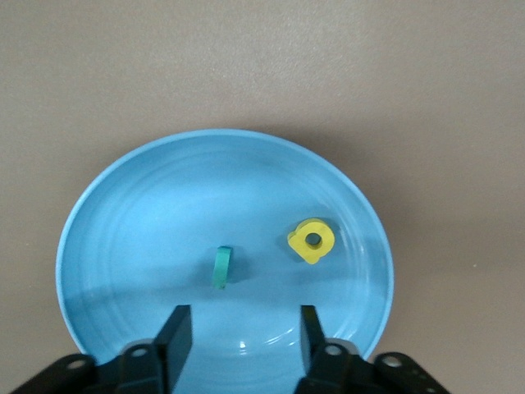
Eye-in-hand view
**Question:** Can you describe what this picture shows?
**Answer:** A black two-fingered gripper is over a round blue plate holding a small green piece and a yellow piece with a hole, on a plain beige surface.

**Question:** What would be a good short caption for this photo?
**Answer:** Two small objects on a blue plate

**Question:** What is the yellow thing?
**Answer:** A small piece with a round hole

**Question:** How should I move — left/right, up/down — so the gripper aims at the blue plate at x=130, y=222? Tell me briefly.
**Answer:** Translate 71 millimetres left and 46 millimetres up.

